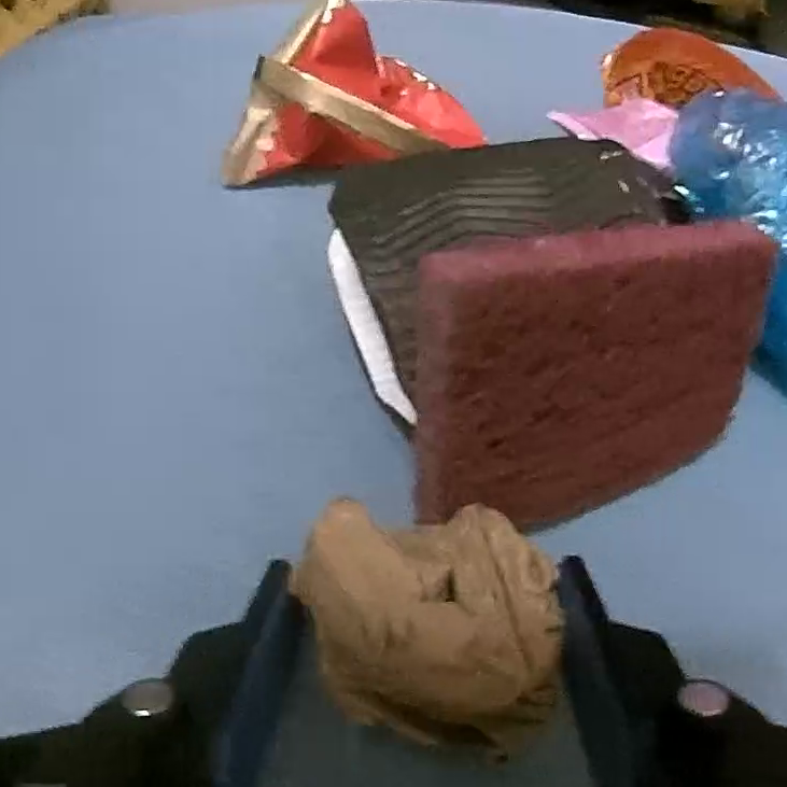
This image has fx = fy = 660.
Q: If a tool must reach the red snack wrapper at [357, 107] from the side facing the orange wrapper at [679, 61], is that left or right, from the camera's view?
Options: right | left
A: right
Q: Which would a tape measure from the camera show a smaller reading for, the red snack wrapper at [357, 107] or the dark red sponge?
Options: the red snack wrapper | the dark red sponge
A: the dark red sponge
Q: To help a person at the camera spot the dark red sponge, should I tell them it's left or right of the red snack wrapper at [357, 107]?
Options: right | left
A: right
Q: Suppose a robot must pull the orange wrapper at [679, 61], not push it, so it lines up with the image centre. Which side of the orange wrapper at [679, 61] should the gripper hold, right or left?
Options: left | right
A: left
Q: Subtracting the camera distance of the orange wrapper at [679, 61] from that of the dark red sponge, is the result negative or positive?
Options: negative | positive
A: negative
